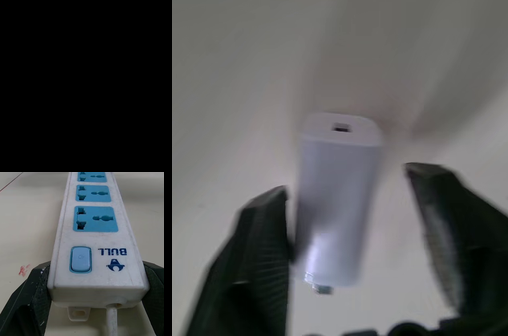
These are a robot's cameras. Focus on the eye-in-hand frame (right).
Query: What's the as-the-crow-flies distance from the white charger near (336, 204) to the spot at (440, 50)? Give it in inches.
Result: 2.4 in
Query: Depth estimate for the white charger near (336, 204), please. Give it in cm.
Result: 8.9 cm
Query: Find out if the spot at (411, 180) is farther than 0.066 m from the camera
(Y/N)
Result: Y
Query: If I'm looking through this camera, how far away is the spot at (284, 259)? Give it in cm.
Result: 8.3 cm
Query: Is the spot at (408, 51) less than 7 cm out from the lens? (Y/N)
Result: N
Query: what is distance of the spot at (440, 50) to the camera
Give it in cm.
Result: 10.6 cm
